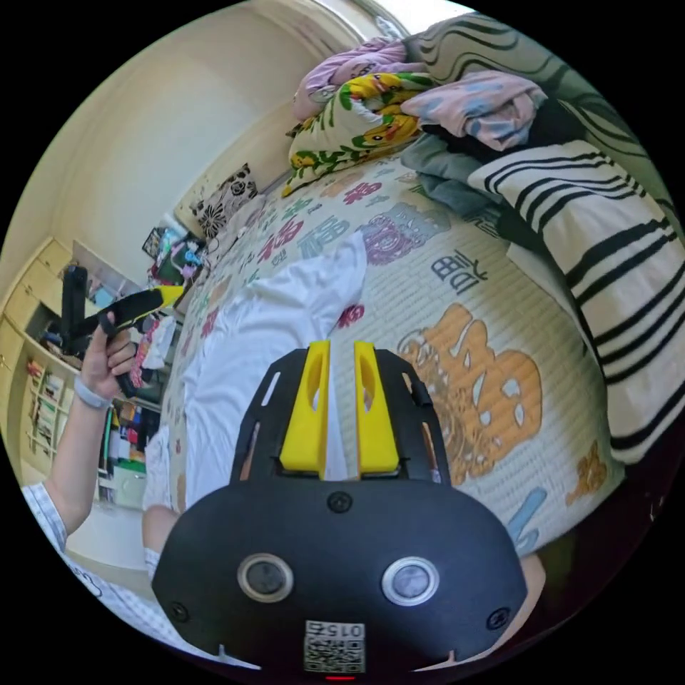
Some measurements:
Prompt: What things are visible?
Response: Grippers, white garment, bed, striped fabric, bedding, shelves, a person's arm

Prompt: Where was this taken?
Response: In a bedroom, over a bed

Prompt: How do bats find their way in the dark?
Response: Many bats use echolocation, listening for the echoes of their calls.

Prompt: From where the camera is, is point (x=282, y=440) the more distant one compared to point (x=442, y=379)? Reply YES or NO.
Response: NO

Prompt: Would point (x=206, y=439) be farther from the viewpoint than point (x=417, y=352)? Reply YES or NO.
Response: YES

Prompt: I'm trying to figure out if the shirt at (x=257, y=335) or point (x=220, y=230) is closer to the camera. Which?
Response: The shirt at (x=257, y=335)

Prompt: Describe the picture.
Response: A person uses hand-held black and yellow grippers over a white garment spread on a patterned bed, with bedding and shelves around it.

